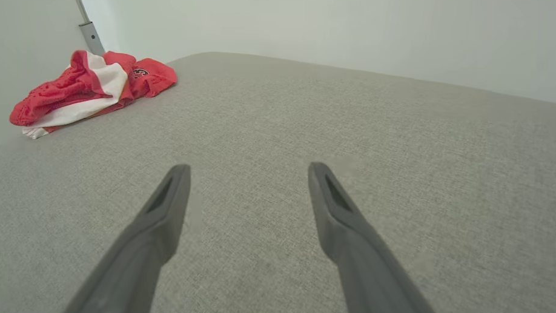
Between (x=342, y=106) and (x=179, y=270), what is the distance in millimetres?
218

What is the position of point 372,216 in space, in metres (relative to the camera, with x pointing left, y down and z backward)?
(-0.059, 0.037, -0.188)

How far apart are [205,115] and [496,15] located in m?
0.42

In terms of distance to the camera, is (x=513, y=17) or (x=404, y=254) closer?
(x=404, y=254)

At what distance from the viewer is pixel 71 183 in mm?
267

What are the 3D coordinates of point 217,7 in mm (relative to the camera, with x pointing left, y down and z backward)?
(139, -346, -686)

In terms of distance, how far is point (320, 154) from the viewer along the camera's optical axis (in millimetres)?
243

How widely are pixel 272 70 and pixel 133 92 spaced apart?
194mm

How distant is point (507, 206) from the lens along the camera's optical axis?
0.602 feet

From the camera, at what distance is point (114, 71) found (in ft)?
1.20

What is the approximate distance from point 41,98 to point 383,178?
0.39 metres

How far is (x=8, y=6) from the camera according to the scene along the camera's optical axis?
28.88 inches

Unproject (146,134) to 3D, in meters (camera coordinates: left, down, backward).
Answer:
(0.139, -0.024, -0.308)

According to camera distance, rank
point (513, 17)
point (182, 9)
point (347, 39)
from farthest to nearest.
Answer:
point (182, 9)
point (347, 39)
point (513, 17)

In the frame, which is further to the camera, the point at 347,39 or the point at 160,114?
the point at 347,39

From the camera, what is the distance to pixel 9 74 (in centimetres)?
77.0

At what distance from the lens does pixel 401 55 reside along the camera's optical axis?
0.51 meters

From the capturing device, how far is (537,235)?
0.17 metres

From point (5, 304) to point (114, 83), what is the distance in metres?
0.27

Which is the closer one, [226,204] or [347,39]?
[226,204]

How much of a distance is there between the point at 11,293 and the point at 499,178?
34.8cm

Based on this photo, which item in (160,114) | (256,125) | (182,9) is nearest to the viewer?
(256,125)

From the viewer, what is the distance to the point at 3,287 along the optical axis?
19.7 cm
